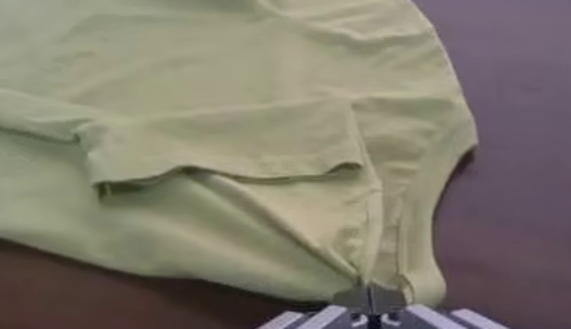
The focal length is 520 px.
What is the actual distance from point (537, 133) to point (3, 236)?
354mm

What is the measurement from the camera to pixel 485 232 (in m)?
0.295

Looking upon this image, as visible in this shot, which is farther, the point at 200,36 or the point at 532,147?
the point at 200,36

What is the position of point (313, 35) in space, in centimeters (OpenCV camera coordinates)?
(2.6, -11.2, 45.2)

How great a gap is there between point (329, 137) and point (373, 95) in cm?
5.6

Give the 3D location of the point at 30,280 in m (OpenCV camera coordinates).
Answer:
(-0.145, 0.067, 0.312)

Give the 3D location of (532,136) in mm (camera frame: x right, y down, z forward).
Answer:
(172, -20, 344)

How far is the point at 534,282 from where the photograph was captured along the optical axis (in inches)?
10.57

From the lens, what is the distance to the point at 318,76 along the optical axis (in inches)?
16.23

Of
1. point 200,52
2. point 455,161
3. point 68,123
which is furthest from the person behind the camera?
point 200,52

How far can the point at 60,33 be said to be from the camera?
1.625ft

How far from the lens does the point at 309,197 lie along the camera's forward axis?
0.327m

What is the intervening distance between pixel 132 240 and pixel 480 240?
0.675ft

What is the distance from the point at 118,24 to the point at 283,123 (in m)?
0.219

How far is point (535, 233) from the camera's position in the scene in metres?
0.290

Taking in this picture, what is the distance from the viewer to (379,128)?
36.3 centimetres

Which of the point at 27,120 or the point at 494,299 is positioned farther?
the point at 27,120

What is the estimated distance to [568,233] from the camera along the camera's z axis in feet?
0.941

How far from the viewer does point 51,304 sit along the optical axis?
0.299 m

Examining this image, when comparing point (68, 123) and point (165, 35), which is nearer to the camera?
point (68, 123)

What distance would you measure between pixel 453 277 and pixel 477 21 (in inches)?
10.58

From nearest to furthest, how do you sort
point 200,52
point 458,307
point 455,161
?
point 458,307 < point 455,161 < point 200,52

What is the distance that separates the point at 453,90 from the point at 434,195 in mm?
105
